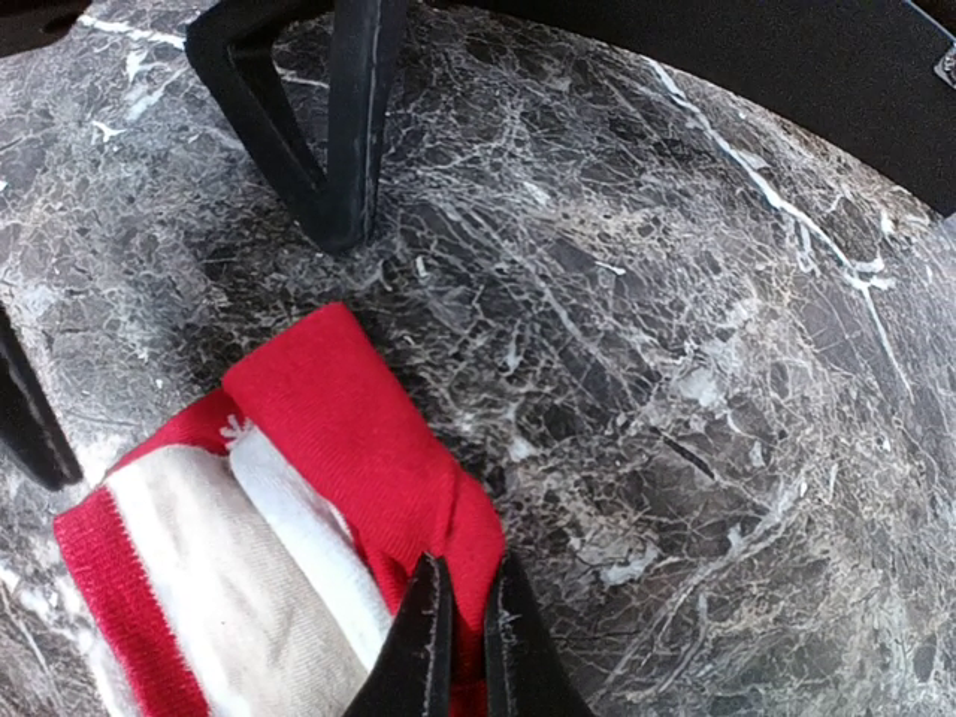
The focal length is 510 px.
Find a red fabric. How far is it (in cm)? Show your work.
Location: (317, 387)
Edges: (357, 540), (459, 467)
Apparent size = sqrt((459 - 357)^2 + (540 - 467)^2) = 125 px
Actual size: about 2.3 cm
Distance = focal length * actual size / apparent size = 510 * 2.3 / 125 = 9.4 cm
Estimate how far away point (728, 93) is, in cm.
16.9
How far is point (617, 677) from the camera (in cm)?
9.7
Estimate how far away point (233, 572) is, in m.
0.081
